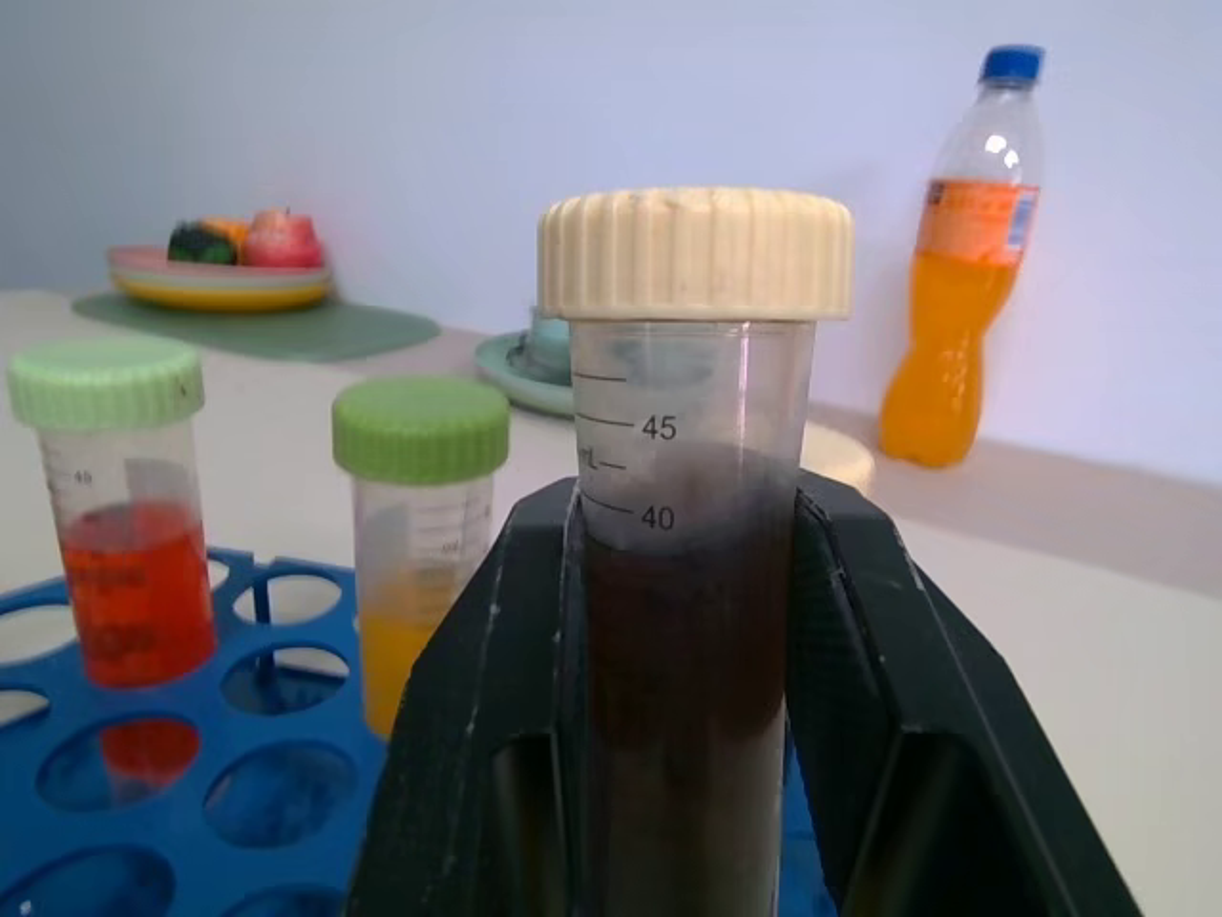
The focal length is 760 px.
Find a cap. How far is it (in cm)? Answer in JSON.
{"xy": [659, 253], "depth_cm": 7.2}
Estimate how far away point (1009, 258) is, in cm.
43.5
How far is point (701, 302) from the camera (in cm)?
7.3
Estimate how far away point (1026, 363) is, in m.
0.524
